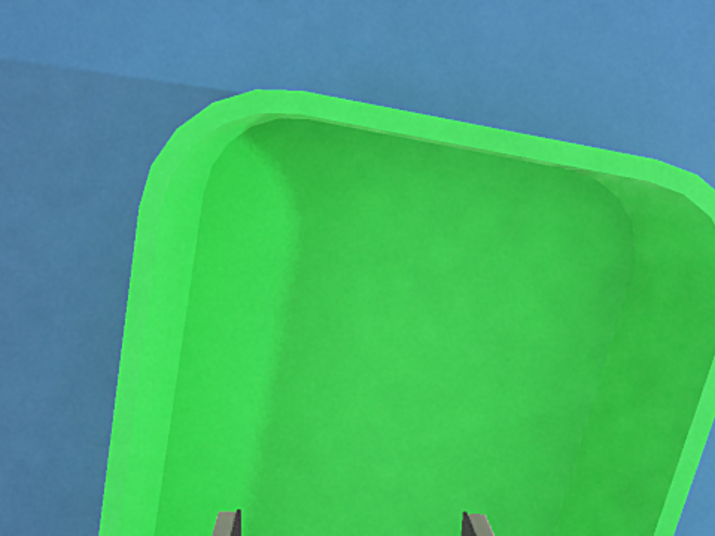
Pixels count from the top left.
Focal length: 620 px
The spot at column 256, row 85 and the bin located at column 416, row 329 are 122 mm apart.
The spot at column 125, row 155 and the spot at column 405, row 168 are 116 mm apart.
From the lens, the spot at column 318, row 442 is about 280 mm away.
